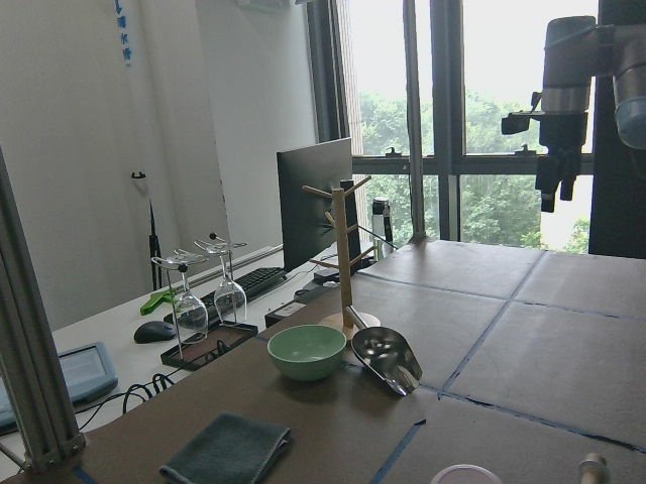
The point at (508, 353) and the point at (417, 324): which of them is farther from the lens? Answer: the point at (417, 324)
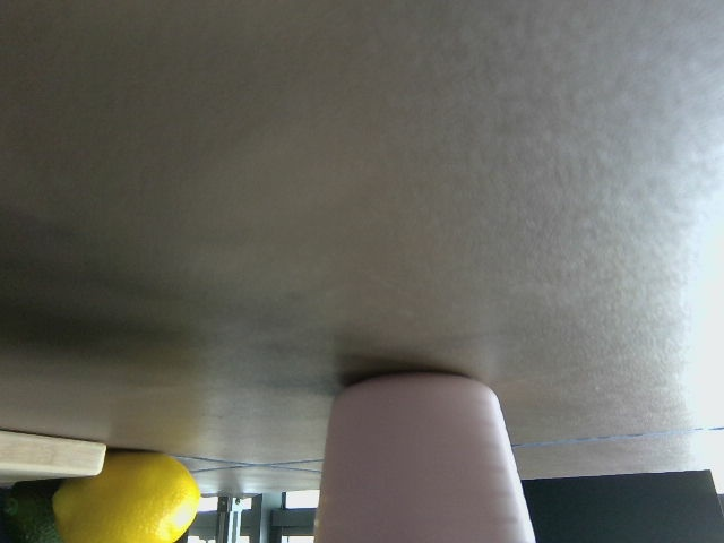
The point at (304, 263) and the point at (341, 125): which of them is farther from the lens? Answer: the point at (304, 263)
